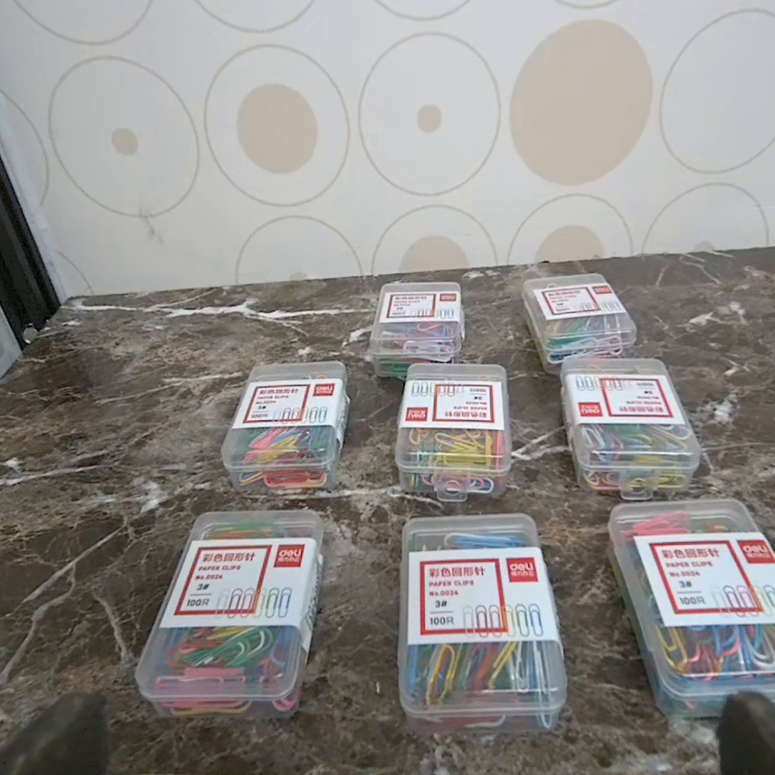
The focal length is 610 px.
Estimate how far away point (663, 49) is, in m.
0.433
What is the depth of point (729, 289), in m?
0.415
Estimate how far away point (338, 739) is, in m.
0.198
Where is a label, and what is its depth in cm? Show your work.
Pixel: (717, 577)
Edges: (723, 533), (725, 623)
Size in the image = √((725 − 723)² + (623 − 533)²) = 90 px
Physical size ≈ 3.2 cm
Depth = focal length × physical size ÷ size in the image = 610 × 3.2 ÷ 90 = 21.7 cm
